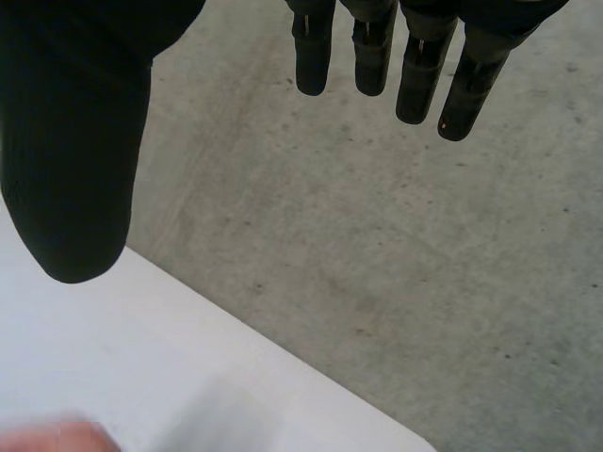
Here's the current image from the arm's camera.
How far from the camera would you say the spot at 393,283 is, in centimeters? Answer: 65.0
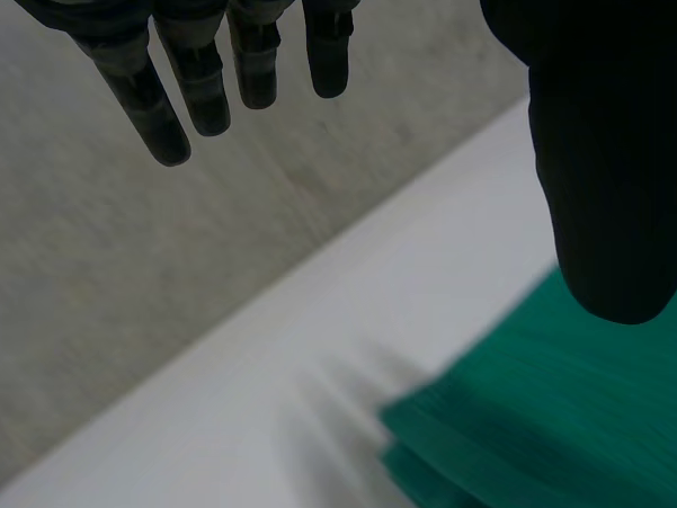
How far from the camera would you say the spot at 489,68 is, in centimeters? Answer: 75.6
